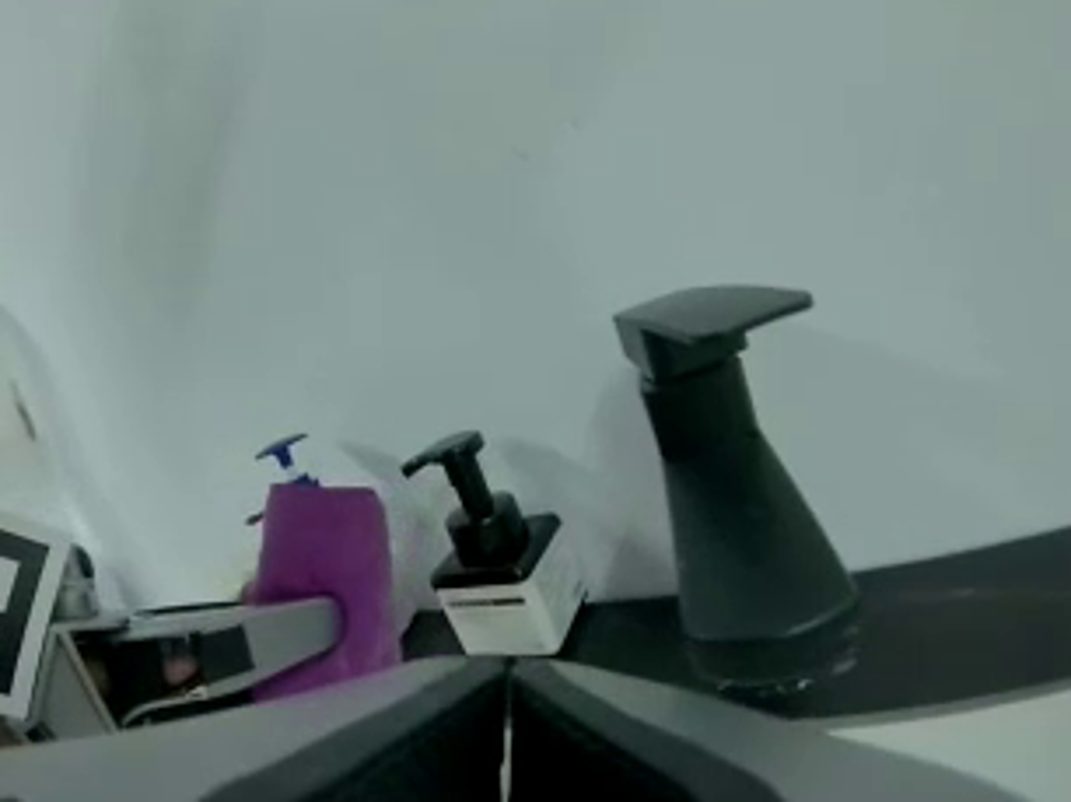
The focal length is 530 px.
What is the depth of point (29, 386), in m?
0.666
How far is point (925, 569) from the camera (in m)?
0.238
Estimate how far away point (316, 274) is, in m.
0.357
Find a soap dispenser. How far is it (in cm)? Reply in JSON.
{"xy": [512, 590], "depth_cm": 29.2}
